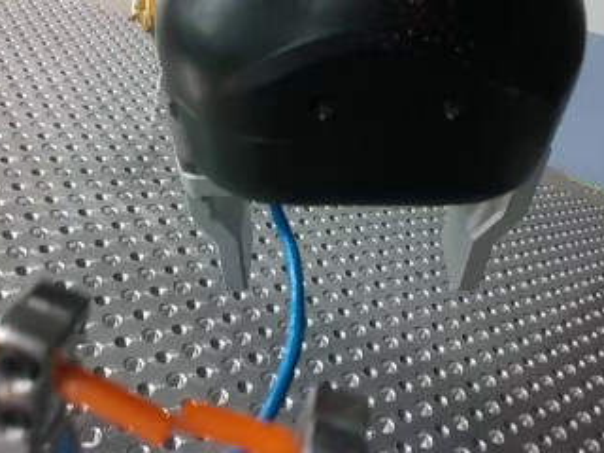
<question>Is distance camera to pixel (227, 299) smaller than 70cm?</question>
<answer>yes</answer>
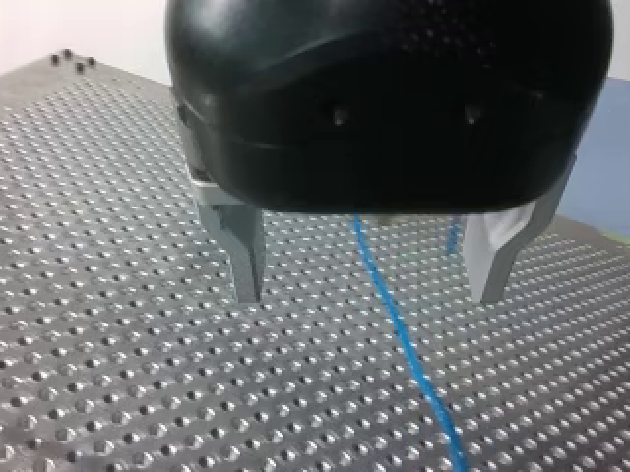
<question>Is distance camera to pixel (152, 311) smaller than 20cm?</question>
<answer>no</answer>
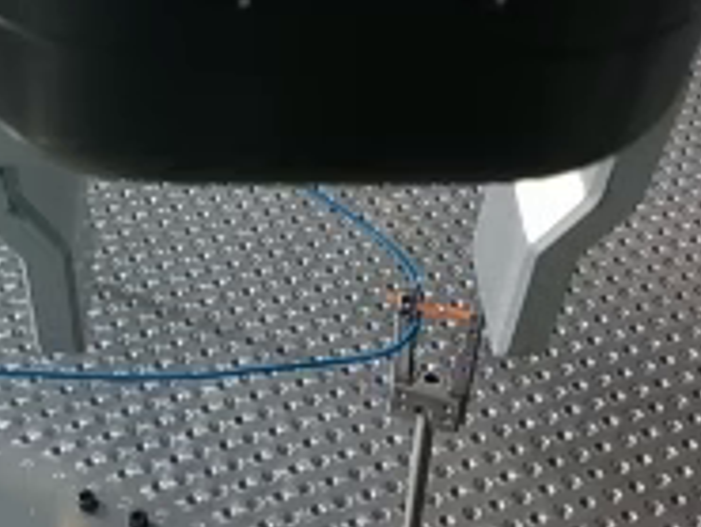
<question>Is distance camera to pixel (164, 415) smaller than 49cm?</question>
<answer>no</answer>
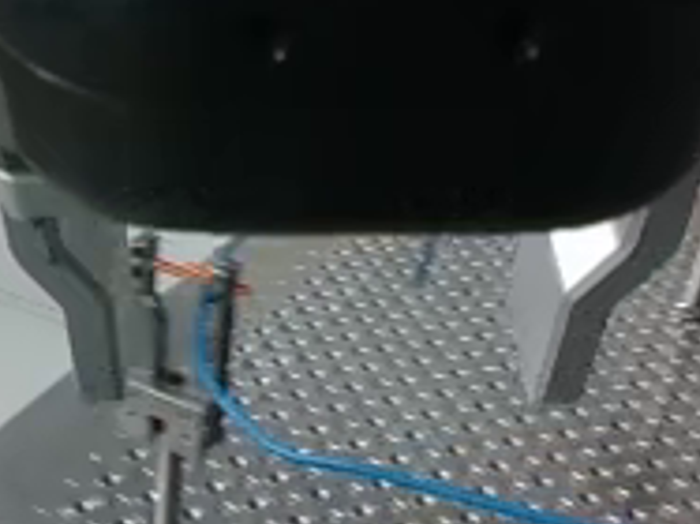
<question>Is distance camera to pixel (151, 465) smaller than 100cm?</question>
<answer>yes</answer>
